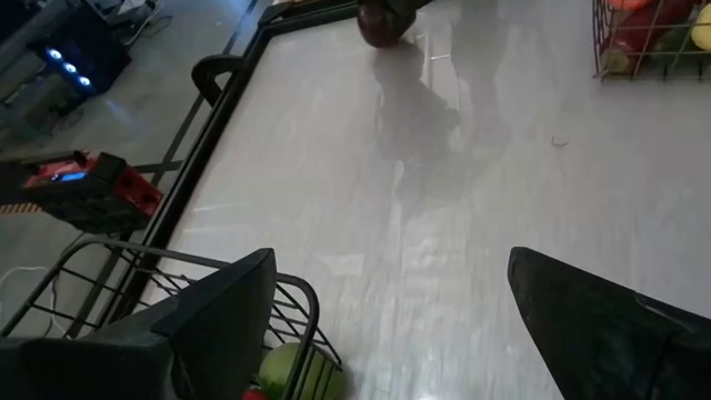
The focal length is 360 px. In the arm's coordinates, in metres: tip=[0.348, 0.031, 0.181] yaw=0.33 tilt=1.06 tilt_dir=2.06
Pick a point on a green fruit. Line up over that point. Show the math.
Green fruit: at (274, 368)
Spot straight below the gripper: (452, 395)
Error right in the picture: about -0.119 m
Error up in the picture: about 0.016 m
Picture right, in the arm's axes = (cos(yaw), sin(yaw)) = (cos(0.33), sin(0.33)) = (0.946, 0.324)
Picture up, in the arm's axes = (-sin(yaw), cos(yaw)) = (-0.324, 0.946)
Move = error right * picture right + error up * picture up = -0.119 * (0.946, 0.324) + 0.016 * (-0.324, 0.946) = (-0.118, -0.023) m
Target = tip + move = (0.348, 0.031) + (-0.118, -0.023) = (0.230, 0.008) m
Distance to move = sqrt((-0.118)^2 + (-0.023)^2) = 0.120 m
Lined up before moving (within 0.02 m)? 0.120 >= 0.02, so no
